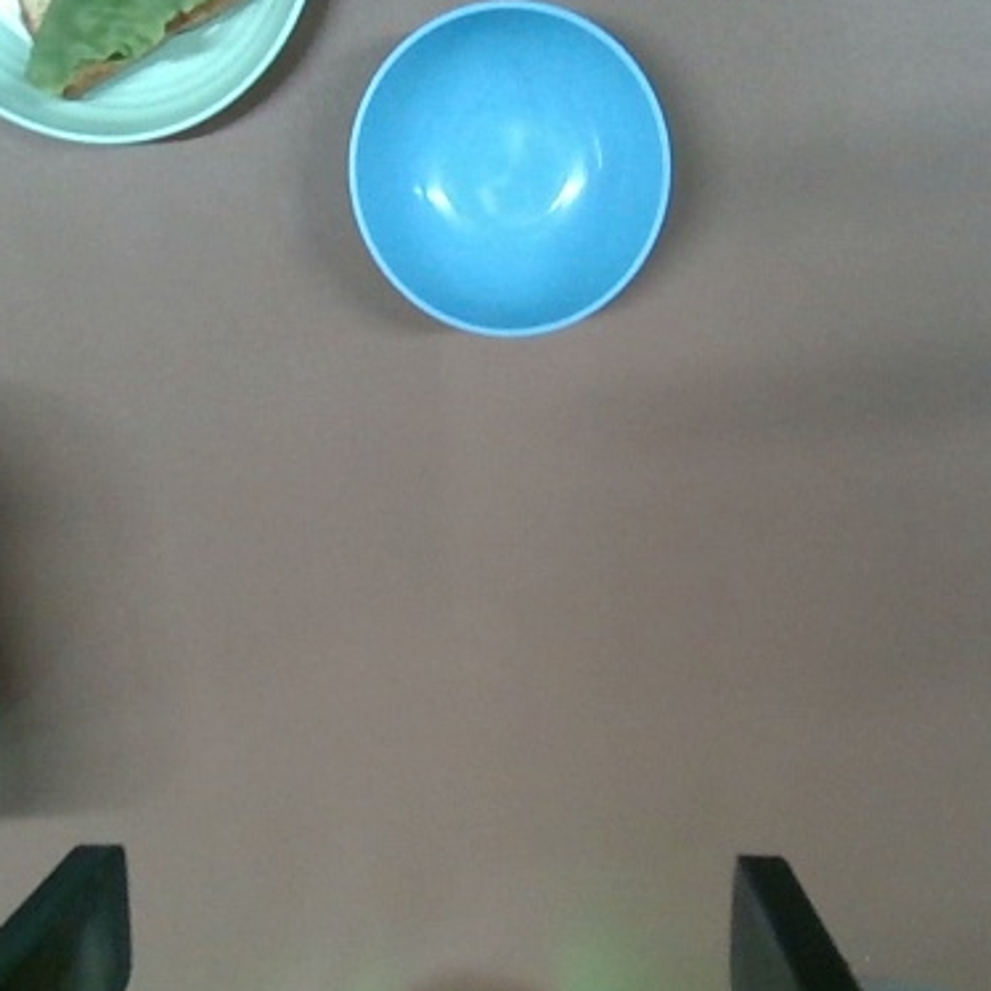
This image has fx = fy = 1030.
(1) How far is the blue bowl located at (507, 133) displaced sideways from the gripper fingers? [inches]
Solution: Right by 0.6 in.
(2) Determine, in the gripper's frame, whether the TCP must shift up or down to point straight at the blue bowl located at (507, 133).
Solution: Up.
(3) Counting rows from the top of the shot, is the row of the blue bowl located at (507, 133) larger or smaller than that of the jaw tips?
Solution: Smaller.
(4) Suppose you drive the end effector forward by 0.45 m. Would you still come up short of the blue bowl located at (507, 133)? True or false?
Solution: False.
